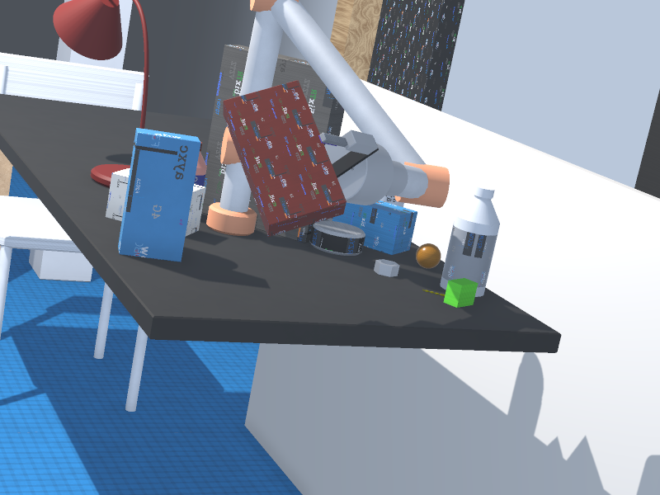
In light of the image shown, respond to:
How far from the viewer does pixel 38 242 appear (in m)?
2.992

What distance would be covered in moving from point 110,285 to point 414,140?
1.124m

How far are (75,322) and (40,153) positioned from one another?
1.697 meters

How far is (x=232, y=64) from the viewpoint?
193.0 centimetres

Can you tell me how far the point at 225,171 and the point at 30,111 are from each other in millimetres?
870

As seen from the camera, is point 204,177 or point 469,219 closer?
point 469,219

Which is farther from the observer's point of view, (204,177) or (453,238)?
(204,177)

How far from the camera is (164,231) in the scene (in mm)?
1661

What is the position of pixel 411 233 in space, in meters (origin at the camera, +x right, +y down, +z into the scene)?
(0.134, -0.022, 2.000)

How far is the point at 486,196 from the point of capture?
178.1 centimetres

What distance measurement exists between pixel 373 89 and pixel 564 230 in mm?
801

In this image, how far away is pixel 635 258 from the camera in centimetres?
192.8

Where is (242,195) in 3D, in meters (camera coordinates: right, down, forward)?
(-0.137, -0.081, 1.883)

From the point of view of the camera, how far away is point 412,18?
3.229 metres

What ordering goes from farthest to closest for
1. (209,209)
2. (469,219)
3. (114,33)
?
(114,33) > (209,209) > (469,219)

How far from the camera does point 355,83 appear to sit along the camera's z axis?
5.685 ft

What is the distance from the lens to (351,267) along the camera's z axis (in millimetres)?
1830
